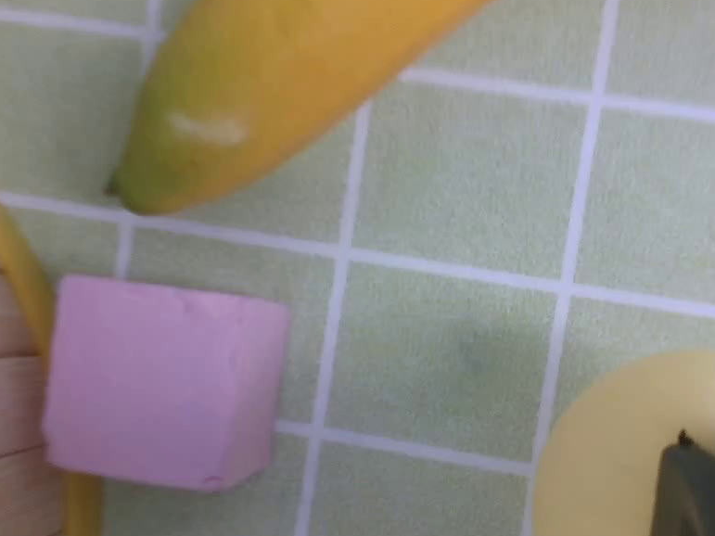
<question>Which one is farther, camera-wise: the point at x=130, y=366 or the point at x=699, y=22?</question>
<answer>The point at x=699, y=22.</answer>
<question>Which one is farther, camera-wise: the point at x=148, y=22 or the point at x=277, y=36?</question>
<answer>The point at x=148, y=22.</answer>
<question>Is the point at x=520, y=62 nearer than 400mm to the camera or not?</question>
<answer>Yes.</answer>
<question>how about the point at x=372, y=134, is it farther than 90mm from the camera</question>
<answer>Yes.</answer>
